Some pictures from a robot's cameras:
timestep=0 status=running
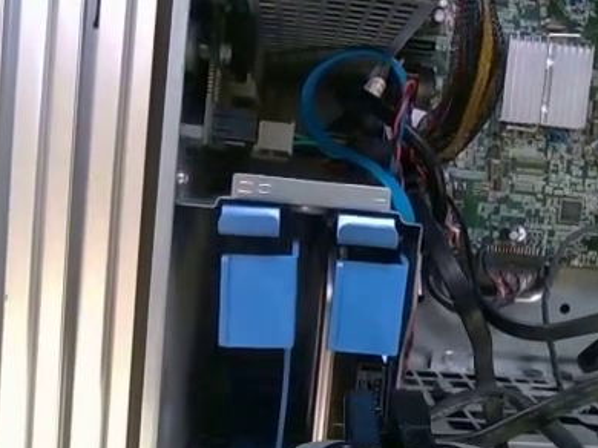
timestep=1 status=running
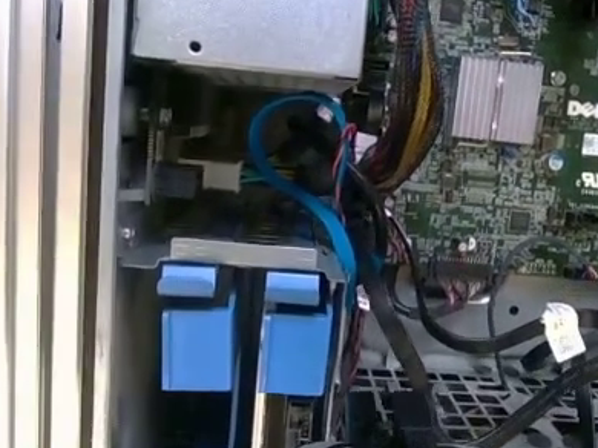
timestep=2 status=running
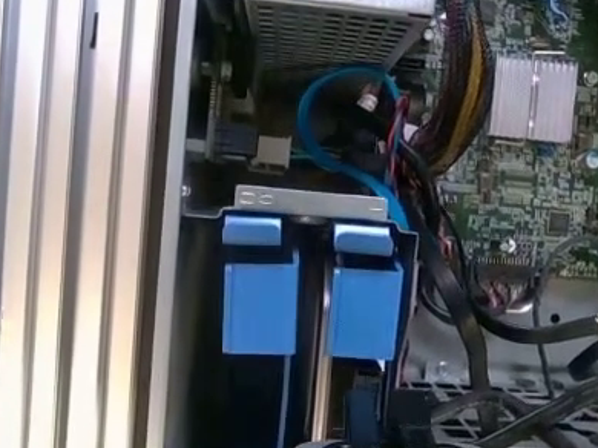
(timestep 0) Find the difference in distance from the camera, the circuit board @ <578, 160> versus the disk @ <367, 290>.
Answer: The circuit board @ <578, 160> is 13.2 cm farther back.
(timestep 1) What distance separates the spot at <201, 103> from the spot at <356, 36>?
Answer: Straight line: 7.6 cm.
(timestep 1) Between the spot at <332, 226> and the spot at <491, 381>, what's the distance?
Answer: The distance is about 16.6 cm.
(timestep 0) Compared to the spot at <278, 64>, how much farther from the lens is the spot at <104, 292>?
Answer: Approximately 7.1 cm.
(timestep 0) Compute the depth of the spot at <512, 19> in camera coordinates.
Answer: It's about 29.6 cm away.
